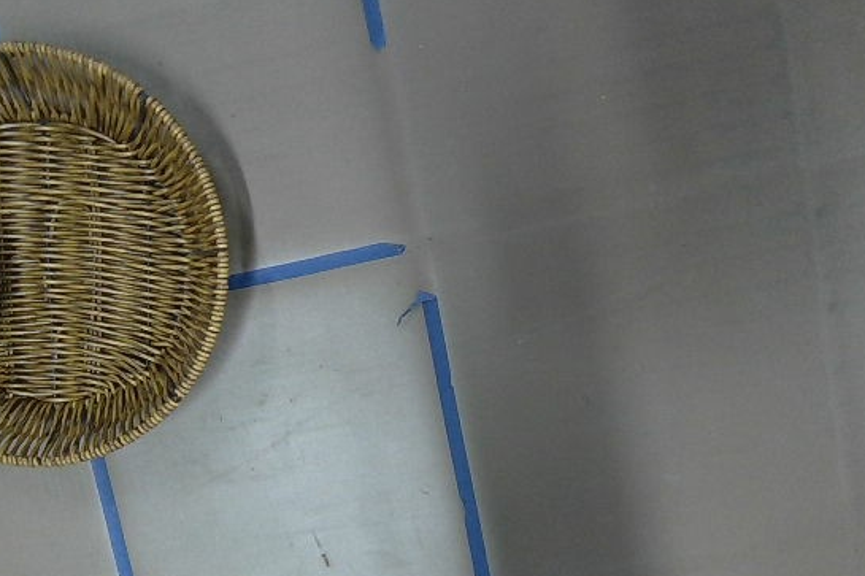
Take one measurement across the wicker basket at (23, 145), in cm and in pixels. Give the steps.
Actual size ≈ 24.1 cm
Opposite edges: (50, 46), (50, 464)
Size in the image = 464 - 46 = 418 px
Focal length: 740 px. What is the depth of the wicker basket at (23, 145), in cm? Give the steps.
Distance = focal length * actual size / size in the image = 740 * 24.1 / 418 = 42.7 cm
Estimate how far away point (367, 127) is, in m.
0.450
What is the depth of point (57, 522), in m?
0.492
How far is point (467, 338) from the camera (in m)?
0.464
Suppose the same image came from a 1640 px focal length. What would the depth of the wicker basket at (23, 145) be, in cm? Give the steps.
Distance = focal length * actual size / size in the image = 1640 * 24.1 / 418 = 94.6 cm
